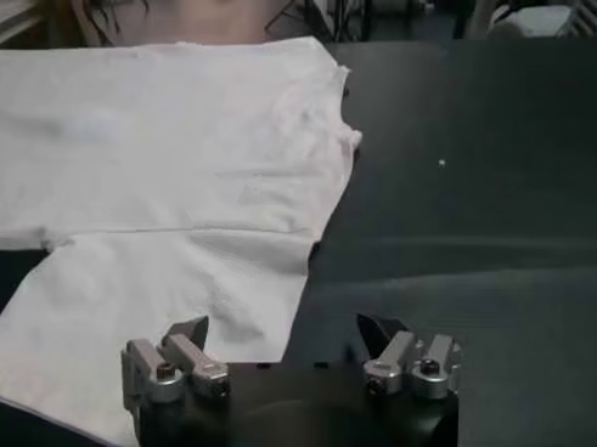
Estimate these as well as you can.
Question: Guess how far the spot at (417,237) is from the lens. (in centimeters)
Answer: That's 30.6 cm.

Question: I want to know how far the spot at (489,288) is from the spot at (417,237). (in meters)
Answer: That's roughly 0.060 m.

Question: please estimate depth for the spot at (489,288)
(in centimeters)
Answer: Somewhere near 27.1 cm.

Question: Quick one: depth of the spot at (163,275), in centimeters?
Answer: 27.2 cm or so.

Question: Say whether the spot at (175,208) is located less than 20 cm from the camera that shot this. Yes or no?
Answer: No.

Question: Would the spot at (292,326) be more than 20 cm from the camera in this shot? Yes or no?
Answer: Yes.

